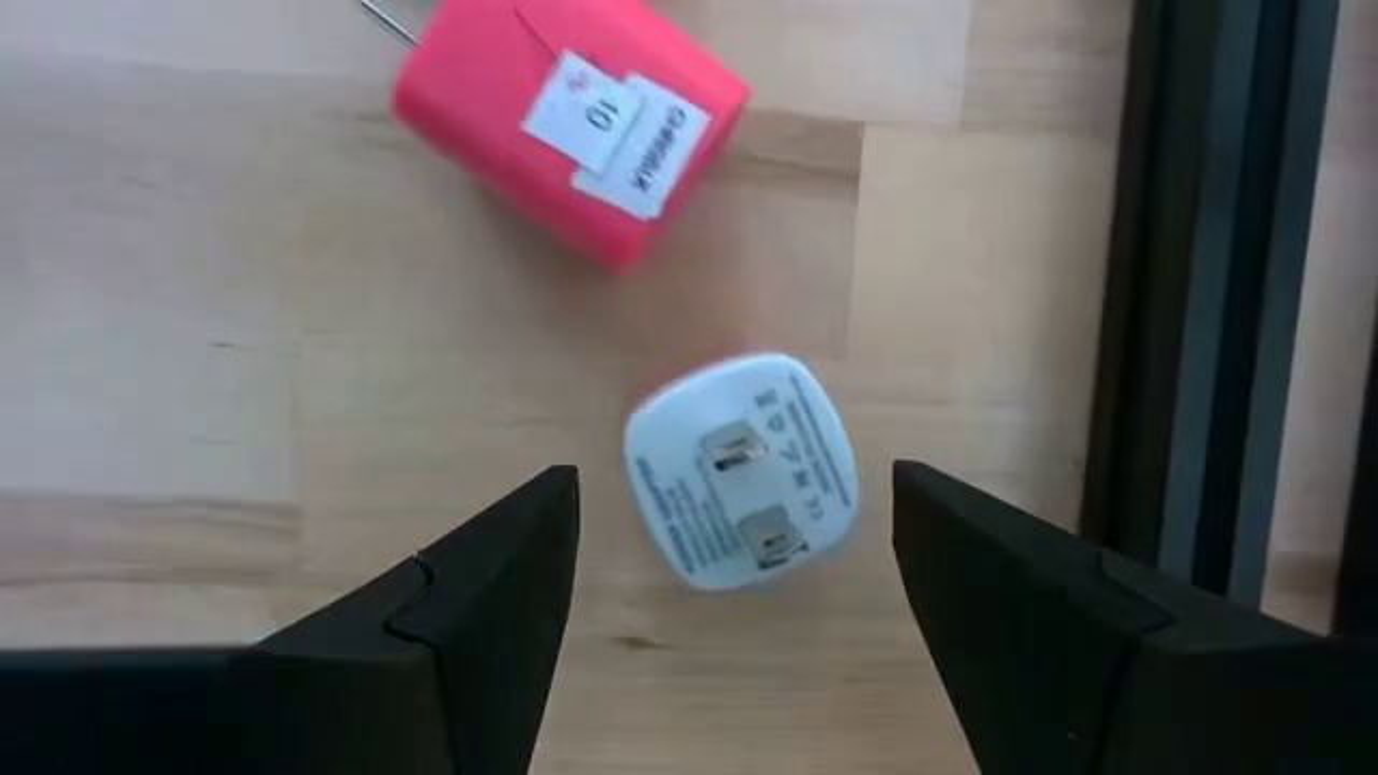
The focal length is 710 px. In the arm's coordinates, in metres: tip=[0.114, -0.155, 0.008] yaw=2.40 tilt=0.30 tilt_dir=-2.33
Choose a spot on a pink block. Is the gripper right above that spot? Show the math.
Pink block: at (573, 119)
Spot straight below the gripper: (752, 502)
Offset right in the picture: about -0.025 m
Offset up in the picture: about 0.053 m
Picture right, in the arm's axes = (cos(yaw), sin(yaw)) = (cos(2.40), sin(2.40)) = (-0.737, 0.675)
Picture up, in the arm's axes = (-sin(yaw), cos(yaw)) = (-0.675, -0.737)
Move = offset right * picture right + offset up * picture up = -0.025 * (-0.737, 0.675) + 0.053 * (-0.675, -0.737) = (-0.017, -0.056) m
Target = tip + move = (0.114, -0.155) + (-0.017, -0.056) = (0.097, -0.211) m
Length of the move = sqrt((-0.017)^2 + (-0.056)^2) = 0.059 m
Lined up (within 0.02 m)? 0.059 >= 0.02, so no
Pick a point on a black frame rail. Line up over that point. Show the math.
Black frame rail: at (1196, 280)
Spot straight below the gripper: (752, 502)
Offset right in the picture: about 0.074 m
Offset up in the picture: about 0.035 m
Picture right, in the arm's axes = (cos(yaw), sin(yaw)) = (cos(2.40), sin(2.40)) = (-0.737, 0.675)
Picture up, in the arm's axes = (-sin(yaw), cos(yaw)) = (-0.675, -0.737)
Move = offset right * picture right + offset up * picture up = 0.074 * (-0.737, 0.675) + 0.035 * (-0.675, -0.737) = (-0.078, 0.024) m
Target = tip + move = (0.114, -0.155) + (-0.078, 0.024) = (0.036, -0.131) m
Length of the move = sqrt((-0.078)^2 + 0.024^2) = 0.082 m
Already lined up (within 0.02 m)? 0.082 >= 0.02, so no
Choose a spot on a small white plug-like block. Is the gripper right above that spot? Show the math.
Small white plug-like block: at (739, 468)
Spot straight below the gripper: (752, 502)
Offset right in the picture: about -0.003 m
Offset up in the picture: about 0.007 m
Picture right, in the arm's axes = (cos(yaw), sin(yaw)) = (cos(2.40), sin(2.40)) = (-0.737, 0.675)
Picture up, in the arm's axes = (-sin(yaw), cos(yaw)) = (-0.675, -0.737)
Move = offset right * picture right + offset up * picture up = -0.003 * (-0.737, 0.675) + 0.007 * (-0.675, -0.737) = (-0.003, -0.007) m
Target = tip + move = (0.114, -0.155) + (-0.003, -0.007) = (0.111, -0.162) m
Length of the move = sqrt((-0.003)^2 + (-0.007)^2) = 0.008 m
Lined up (within 0.02 m)? 0.008 < 0.02, so yes
